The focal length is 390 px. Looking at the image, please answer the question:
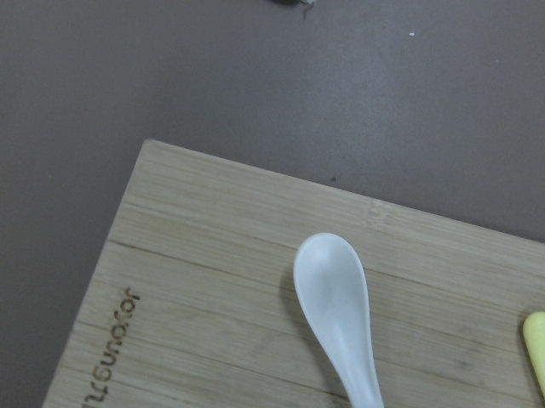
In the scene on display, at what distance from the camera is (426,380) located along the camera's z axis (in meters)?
0.21

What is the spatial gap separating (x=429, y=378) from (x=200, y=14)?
0.27 meters

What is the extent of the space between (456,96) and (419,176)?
6.5 cm

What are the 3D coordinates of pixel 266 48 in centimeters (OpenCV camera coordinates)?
(-0.4, -10.3, 26.3)

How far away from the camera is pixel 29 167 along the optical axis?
0.23m

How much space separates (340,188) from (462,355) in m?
0.12

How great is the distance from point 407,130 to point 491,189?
0.06 metres

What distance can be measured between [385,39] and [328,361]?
0.697ft

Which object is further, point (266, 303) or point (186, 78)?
point (186, 78)

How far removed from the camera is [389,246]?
226mm

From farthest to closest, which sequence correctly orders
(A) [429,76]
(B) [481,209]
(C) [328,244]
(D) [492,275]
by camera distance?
(A) [429,76] → (B) [481,209] → (D) [492,275] → (C) [328,244]

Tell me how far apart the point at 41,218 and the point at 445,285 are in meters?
0.23

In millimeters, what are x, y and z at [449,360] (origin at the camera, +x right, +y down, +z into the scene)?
(95, 86, 212)

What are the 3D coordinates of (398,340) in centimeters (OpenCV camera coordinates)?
(6.8, 7.5, 21.3)

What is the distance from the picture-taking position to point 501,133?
0.26m

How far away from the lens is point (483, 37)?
27.5cm

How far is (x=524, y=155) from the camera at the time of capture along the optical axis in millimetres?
255

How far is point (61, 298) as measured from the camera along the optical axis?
0.22m

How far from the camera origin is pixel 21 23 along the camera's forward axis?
255 mm

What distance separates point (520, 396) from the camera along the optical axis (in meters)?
0.21

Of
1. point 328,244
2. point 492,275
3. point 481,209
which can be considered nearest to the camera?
point 328,244

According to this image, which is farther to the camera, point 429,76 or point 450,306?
point 429,76

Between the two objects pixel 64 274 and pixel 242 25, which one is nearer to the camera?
pixel 64 274
